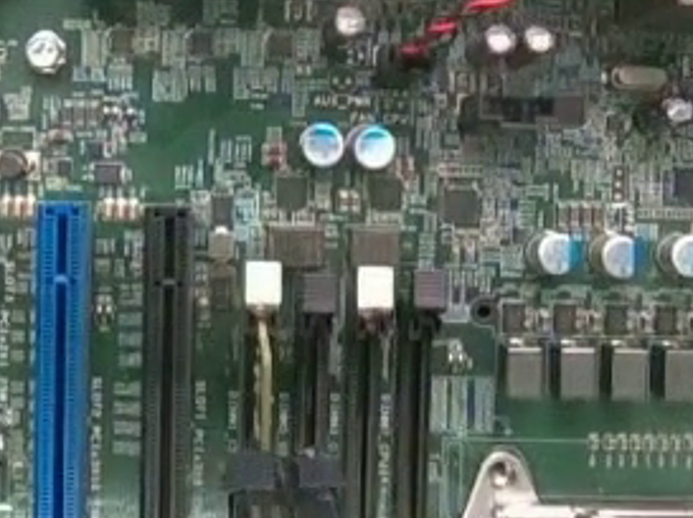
Prompt: How far into the scene is pixel (369, 44), counting from the camera?
A: 11.9 centimeters B: 19.7 centimeters C: 32.5 centimeters
Response: B

Prompt: What's the z-distance of pixel (402, 29) from the camera?
A: 19.6 centimeters B: 11.3 centimeters
Response: A

Prompt: Let me know the depth of pixel (643, 405).
A: 21.3 centimeters B: 11.9 centimeters C: 38.2 centimeters
Response: A

Prompt: distance from camera to pixel (409, 476)?
A: 59.4 centimeters B: 20.7 centimeters C: 35.0 centimeters
Response: B

Prompt: Say the depth of pixel (554, 514).
A: 20.9 centimeters B: 14.0 centimeters
Response: A

Prompt: What depth does the camera see pixel (605, 344) at?
A: 20.9 centimeters B: 37.3 centimeters
Response: A

